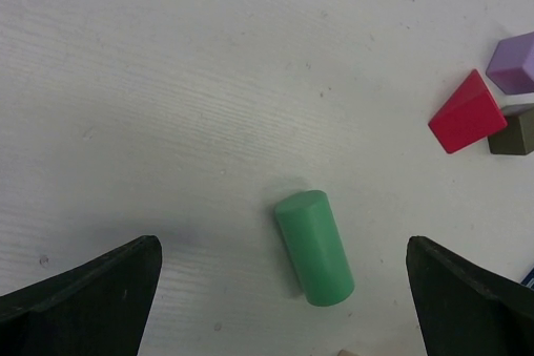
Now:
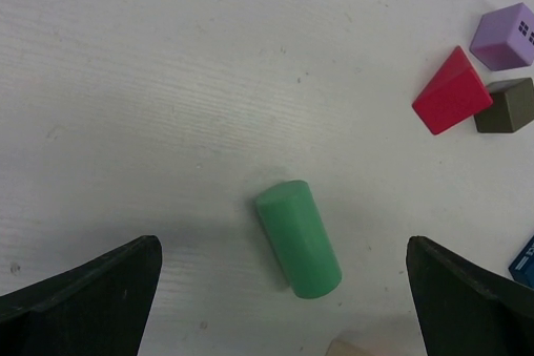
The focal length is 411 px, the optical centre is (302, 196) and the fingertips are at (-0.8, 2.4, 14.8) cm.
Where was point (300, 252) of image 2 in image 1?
[316, 259]
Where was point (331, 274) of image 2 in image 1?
[344, 284]
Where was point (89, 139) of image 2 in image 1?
[122, 140]
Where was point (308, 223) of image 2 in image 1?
[325, 231]
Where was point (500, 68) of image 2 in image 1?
[515, 92]
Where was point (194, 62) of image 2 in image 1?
[224, 72]
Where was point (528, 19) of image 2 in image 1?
out of view
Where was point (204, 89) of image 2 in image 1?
[232, 99]
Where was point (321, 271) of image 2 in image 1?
[334, 280]
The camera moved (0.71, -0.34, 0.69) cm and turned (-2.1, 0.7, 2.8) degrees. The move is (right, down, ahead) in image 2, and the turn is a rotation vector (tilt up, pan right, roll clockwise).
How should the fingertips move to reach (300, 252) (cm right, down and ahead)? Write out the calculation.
Same point in image 1: (316, 259)
Lens distortion: small
Without the rotation = (316, 259) rotated by (2.1, -0.7, -2.8) degrees = (314, 243)
Parallax in x = 314 - 300 = 14 px
Pixels from centre = 314 - 302 = 12 px
Depth = (focal length × move right - pixels from centre × move ahead) / parallax = (411 × 0.71 - 12 × 0.69) / 14 = (291.81 - 8.28) / 14 = 283.53 / 14 = 20.3 cm
Right of the camera = (x - centre x) × depth / focal length = (300 - 302) × 20.3 / 411 = -0.1 cm
Down from the camera = (y - centre y) × depth / focal length = (252 - 196) × 20.3 / 411 = 2.8 cm
Offset = (right, down, depth) - fingertips = (-0.1, 2.8, 20.3) - (-0.8, 2.4, 14.8) = (0.7, 0.4, 5.5) cm
Between the fingers? no
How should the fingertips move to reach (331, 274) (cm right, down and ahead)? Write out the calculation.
Same point in image 1: (344, 284)
Lens distortion: small
Without the rotation = (344, 284) rotated by (2.1, -0.7, -2.8) degrees = (343, 266)
Parallax in x = 343 - 331 = 12 px
Pixels from centre = 343 - 302 = 41 px
Depth = (focal length × move right - pixels from centre × move ahead) / parallax = (411 × 0.71 - 41 × 0.69) / 12 = (291.81 - 28.29) / 12 = 263.52 / 12 = 22.0 cm
Right of the camera = (x - centre x) × depth / focal length = (331 - 302) × 22.0 / 411 = 1.6 cm
Down from the camera = (y - centre y) × depth / focal length = (274 - 196) × 22.0 / 411 = 4.2 cm
Offset = (right, down, depth) - fingertips = (1.6, 4.2, 22.0) - (-0.8, 2.4, 14.8) = (2.4, 1.8, 7.2) cm
Between the fingers? no
